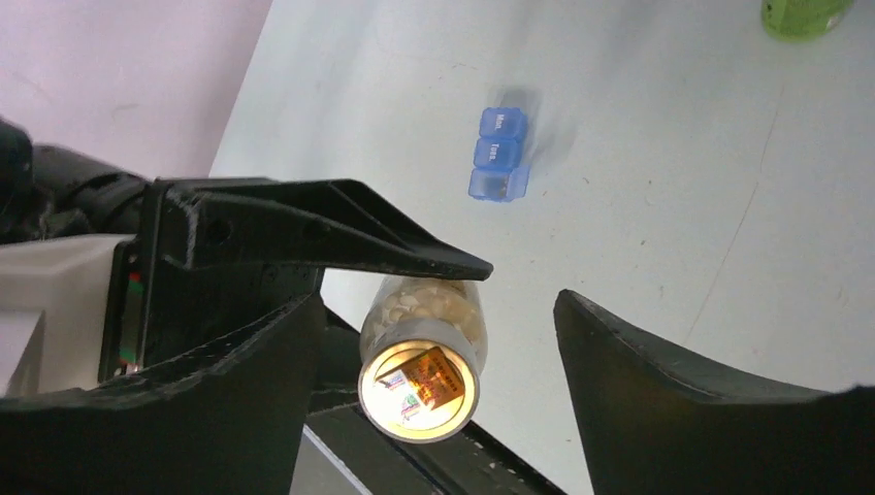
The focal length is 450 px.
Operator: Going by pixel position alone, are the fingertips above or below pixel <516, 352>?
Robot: above
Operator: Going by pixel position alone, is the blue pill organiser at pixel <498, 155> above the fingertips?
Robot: yes
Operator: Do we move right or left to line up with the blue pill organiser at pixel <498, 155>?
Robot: right
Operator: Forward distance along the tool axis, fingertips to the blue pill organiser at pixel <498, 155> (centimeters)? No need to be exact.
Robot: 24
